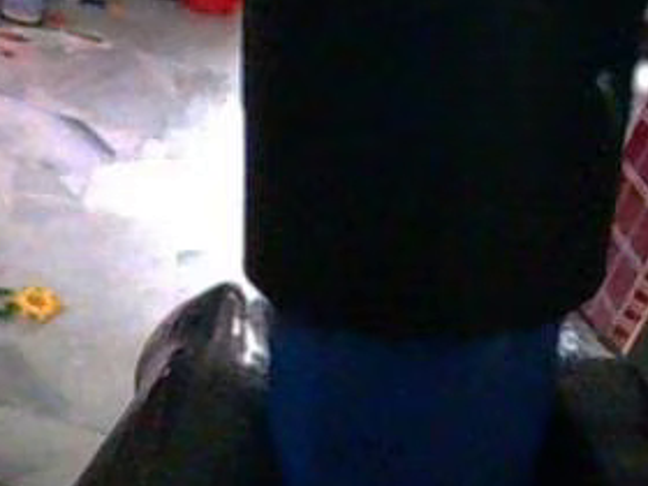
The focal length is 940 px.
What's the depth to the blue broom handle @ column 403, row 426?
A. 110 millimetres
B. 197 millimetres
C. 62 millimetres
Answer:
C
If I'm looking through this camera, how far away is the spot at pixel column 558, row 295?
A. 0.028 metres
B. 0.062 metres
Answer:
B
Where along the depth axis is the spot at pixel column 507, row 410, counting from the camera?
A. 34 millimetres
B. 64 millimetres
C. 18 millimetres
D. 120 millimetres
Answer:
B
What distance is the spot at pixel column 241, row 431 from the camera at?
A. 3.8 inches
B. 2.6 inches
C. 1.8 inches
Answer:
B
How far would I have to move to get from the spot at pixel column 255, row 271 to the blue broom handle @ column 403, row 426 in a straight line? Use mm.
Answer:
15 millimetres
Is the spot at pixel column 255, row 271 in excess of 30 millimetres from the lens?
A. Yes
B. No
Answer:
A
